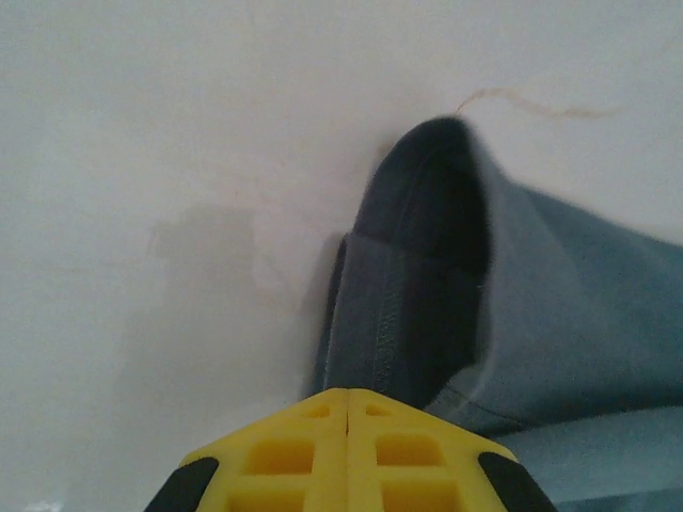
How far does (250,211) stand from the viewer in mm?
140

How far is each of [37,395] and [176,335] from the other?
0.042m

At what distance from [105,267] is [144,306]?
0.055 ft

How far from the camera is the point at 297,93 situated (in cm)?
14.4

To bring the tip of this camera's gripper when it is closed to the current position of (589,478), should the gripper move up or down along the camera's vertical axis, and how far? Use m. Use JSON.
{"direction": "down", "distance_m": 0.038}

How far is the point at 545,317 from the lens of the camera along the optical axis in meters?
0.150

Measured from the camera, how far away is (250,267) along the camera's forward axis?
0.462 ft

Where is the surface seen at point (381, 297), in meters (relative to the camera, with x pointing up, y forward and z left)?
(-0.015, 0.147, -0.014)

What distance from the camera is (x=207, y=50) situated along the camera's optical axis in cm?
13.5

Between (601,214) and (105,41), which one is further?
(601,214)

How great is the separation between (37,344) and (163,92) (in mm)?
85

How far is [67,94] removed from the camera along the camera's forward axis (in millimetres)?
123

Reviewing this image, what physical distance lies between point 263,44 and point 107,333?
0.106 meters

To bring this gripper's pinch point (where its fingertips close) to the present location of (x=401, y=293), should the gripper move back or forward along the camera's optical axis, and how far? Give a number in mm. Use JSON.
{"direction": "forward", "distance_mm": 58}

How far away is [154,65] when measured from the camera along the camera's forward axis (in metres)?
0.130

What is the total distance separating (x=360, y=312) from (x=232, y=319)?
0.141ft

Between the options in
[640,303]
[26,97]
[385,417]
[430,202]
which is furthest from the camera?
[640,303]

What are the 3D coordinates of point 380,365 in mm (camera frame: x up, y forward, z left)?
(-38, 144, -13)

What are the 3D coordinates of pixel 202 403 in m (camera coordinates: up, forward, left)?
(-0.049, 0.137, 0.046)

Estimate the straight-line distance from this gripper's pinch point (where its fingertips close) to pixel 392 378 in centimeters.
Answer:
5.5

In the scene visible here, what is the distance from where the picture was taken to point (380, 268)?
0.487 feet

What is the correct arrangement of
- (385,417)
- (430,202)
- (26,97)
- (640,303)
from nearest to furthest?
(385,417), (26,97), (430,202), (640,303)

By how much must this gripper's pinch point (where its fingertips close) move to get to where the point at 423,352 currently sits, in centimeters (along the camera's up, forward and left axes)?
(0.0, 5.9, -2.8)

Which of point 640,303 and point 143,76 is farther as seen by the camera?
point 640,303

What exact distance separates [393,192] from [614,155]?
0.371ft

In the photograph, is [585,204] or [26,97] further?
[585,204]

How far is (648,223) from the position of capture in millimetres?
195
